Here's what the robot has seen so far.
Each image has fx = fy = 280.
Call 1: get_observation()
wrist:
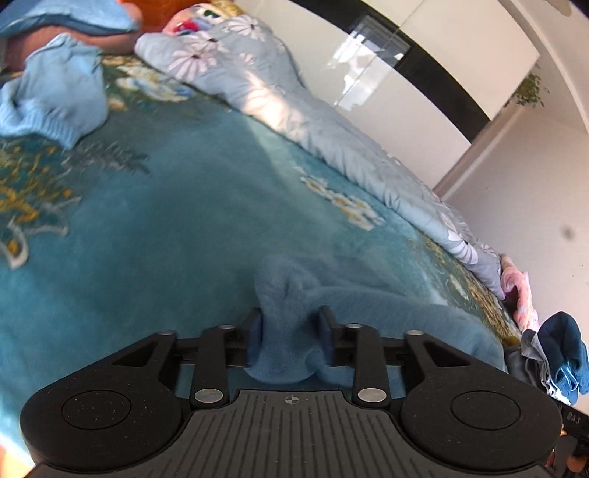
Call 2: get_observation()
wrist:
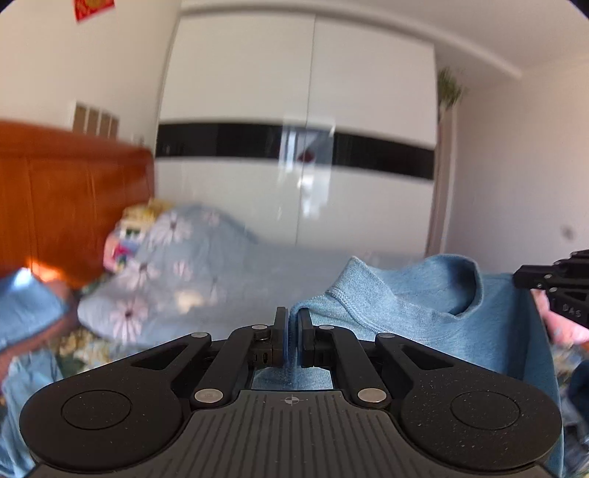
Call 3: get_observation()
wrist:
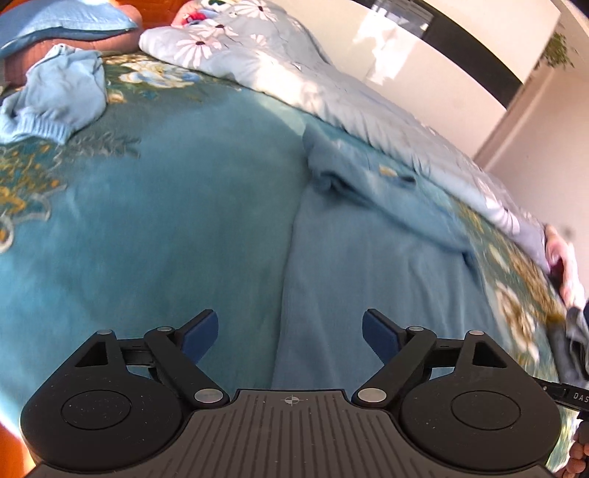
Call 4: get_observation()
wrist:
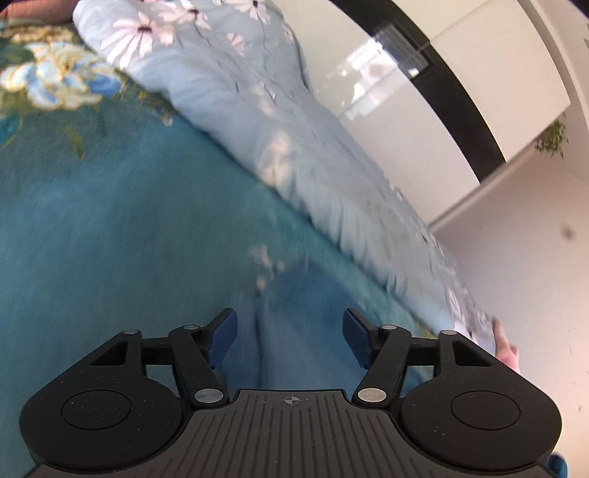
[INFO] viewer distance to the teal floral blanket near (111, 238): 17.5 cm
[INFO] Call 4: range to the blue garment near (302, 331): 26.5 cm
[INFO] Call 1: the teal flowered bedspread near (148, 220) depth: 20.6 cm
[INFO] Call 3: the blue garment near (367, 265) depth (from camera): 27.6 cm
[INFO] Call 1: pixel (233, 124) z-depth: 50.4 cm
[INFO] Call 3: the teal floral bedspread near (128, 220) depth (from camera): 18.7 cm
